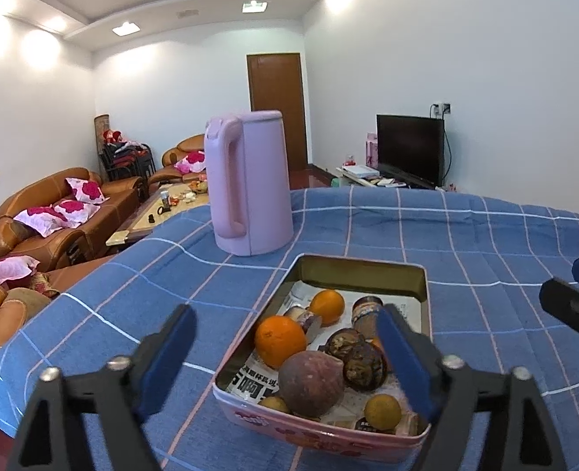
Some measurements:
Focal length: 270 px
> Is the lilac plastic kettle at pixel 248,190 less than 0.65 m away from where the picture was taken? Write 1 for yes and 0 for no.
1
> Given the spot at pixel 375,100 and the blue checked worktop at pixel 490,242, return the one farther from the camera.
the spot at pixel 375,100
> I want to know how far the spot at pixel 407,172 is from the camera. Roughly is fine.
1.83 m
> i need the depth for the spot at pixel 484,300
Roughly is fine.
0.26 m
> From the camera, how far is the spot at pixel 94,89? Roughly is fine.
3.06 m
